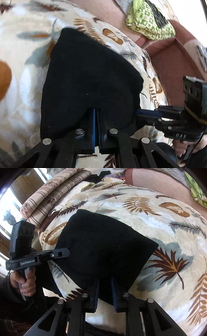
From the camera, how far is the spot at (181, 78)?
a) 13.3 inches
b) 24.3 inches
Answer: b
Could you estimate how far the spot at (173, 36) is from the camera?
a) 27.2 inches
b) 42.8 inches
Answer: a
Verify: the spot at (145, 108) has smaller depth from the camera than the spot at (59, 147).
a) Yes
b) No
Answer: b
Between the spot at (95, 12) and the spot at (52, 21), which is further from where the shot was taken?
a) the spot at (52, 21)
b) the spot at (95, 12)
Answer: b
How far does the camera sit from the spot at (11, 85)?
a) 0.8 inches
b) 1.6 inches
c) 3.5 inches
d) 0.4 inches
Answer: c
Between the spot at (145, 108) and the spot at (173, 36), how far is it?
a) 62.5 inches
b) 31.5 inches
Answer: b
Distance, the spot at (95, 12) to the spot at (52, 21)?
a) 8.9 inches
b) 17.7 inches
Answer: b
